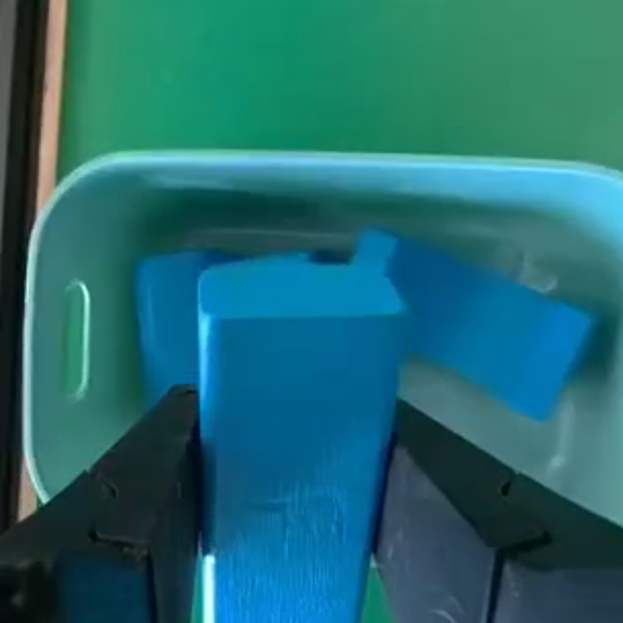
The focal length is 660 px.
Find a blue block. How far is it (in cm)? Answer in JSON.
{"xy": [301, 321], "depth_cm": 7.7}
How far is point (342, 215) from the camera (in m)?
0.20
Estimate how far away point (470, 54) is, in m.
0.19
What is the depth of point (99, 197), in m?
0.18
